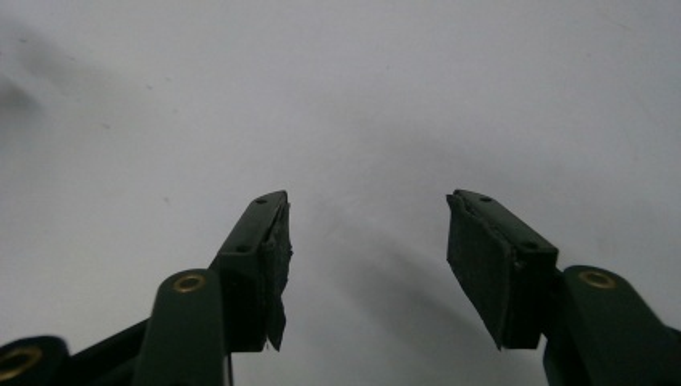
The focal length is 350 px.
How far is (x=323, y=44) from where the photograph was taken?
0.17 m

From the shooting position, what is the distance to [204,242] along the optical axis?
14.2cm

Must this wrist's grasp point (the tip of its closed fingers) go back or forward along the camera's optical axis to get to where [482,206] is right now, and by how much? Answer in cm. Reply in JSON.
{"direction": "back", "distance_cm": 2.6}

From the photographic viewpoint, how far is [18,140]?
17.0 cm

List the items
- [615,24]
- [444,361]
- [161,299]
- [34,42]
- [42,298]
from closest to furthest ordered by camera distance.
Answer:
[161,299], [444,361], [42,298], [615,24], [34,42]

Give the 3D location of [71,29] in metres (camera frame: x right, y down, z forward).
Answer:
(-0.150, -0.091, 0.194)

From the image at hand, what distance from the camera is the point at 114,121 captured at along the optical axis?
0.17 meters

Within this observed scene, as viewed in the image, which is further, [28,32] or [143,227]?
[28,32]

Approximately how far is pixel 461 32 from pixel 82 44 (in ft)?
0.66

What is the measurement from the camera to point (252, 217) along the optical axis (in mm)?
84

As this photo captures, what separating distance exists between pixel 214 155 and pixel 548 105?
148 mm

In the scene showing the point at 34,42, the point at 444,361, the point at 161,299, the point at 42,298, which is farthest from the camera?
the point at 34,42

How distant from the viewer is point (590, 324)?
55 mm

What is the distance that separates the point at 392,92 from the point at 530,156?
0.07 meters

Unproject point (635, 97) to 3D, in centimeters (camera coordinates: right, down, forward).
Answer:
(12.6, -4.1, 14.8)

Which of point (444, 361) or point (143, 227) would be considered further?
point (143, 227)

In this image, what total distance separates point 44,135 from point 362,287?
0.557 feet

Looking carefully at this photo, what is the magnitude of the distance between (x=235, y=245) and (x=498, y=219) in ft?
0.19

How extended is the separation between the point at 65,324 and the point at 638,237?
22.0 cm

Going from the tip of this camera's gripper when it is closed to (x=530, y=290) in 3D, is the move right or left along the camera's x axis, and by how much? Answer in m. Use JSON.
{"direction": "right", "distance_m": 0.029}

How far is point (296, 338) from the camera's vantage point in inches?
4.94

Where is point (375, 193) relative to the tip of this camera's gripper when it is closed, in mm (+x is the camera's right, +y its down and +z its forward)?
(5, -6, 30)

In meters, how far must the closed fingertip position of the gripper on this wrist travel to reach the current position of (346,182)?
0.04

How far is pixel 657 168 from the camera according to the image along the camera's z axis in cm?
13.6

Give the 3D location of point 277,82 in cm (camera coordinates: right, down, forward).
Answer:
(-3.0, -5.3, 16.7)

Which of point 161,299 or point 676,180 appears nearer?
point 161,299

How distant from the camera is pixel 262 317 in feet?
0.23
